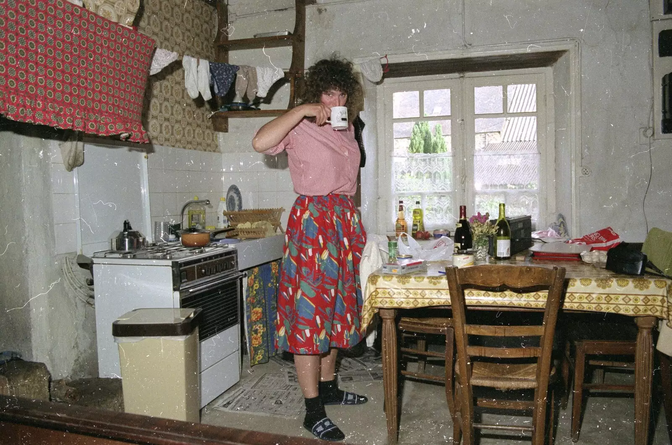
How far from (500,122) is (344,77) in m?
2.14

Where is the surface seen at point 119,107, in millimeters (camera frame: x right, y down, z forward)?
(-1136, -604, 2641)

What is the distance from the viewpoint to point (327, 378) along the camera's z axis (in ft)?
8.71

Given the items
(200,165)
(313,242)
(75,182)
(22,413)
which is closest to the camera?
(22,413)

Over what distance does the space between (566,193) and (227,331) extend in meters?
2.65

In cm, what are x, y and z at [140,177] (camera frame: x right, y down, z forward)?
(-128, -29, 328)

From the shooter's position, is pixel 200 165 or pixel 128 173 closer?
pixel 128 173

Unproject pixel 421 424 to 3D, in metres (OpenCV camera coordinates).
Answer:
(0.42, 1.00, 2.49)

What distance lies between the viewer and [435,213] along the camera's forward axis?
4234mm

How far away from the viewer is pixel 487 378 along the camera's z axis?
6.24 feet

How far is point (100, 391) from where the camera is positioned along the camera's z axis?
8.34ft

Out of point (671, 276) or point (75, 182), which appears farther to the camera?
point (75, 182)

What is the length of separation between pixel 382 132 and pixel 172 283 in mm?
2379

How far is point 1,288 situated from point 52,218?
0.44m

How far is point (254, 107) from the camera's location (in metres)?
4.00

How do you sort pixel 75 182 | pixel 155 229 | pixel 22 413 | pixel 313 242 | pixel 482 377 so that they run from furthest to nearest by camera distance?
pixel 155 229
pixel 75 182
pixel 313 242
pixel 482 377
pixel 22 413

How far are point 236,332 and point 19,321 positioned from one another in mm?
1125

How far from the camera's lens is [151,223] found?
132 inches

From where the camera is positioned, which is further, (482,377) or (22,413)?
(482,377)

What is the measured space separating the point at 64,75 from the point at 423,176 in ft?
9.12

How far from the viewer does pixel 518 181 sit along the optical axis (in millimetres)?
4062

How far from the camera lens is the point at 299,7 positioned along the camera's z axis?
3953 mm

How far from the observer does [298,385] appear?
3037 mm
